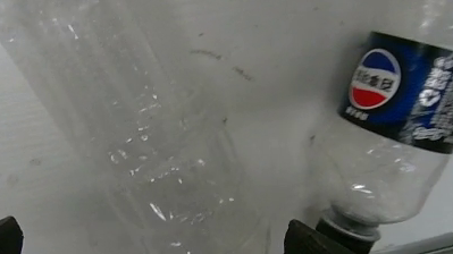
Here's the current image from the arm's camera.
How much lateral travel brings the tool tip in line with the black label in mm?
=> Something like 108 millimeters right.
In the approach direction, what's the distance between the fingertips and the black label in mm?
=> That'd be 63 millimeters.
